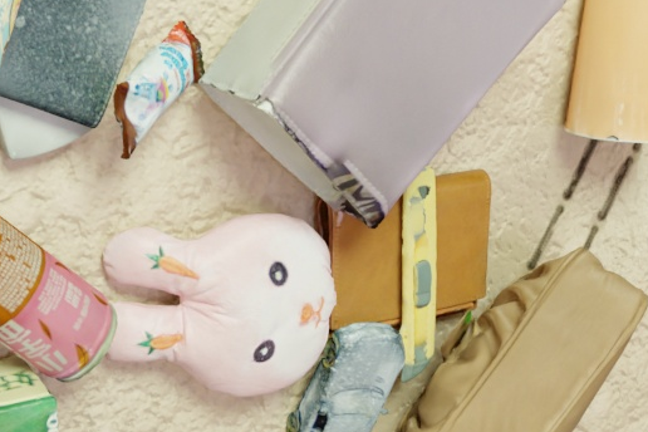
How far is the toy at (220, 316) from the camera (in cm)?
72.2
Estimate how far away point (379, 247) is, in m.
0.772
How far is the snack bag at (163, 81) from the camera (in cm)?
66.3
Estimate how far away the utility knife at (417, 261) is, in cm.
76.7
